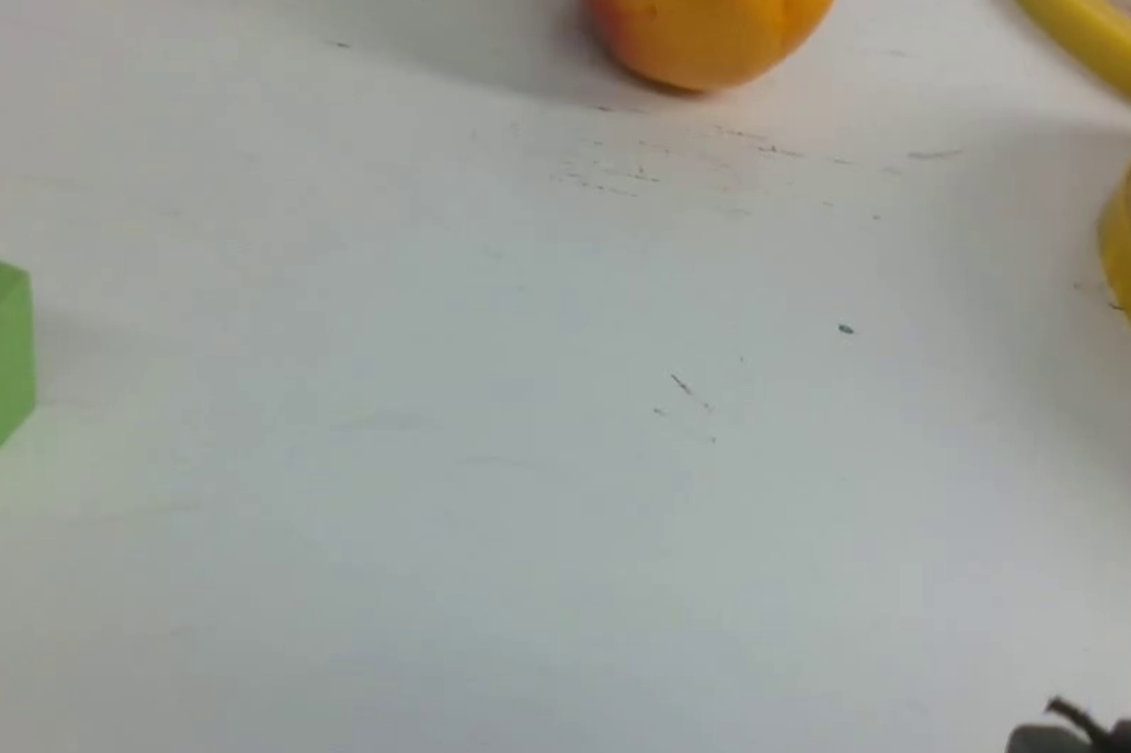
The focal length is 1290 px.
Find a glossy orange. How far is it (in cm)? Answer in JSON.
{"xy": [698, 27], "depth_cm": 37.7}
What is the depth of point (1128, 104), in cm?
50.7
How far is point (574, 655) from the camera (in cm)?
24.8
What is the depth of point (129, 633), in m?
0.23
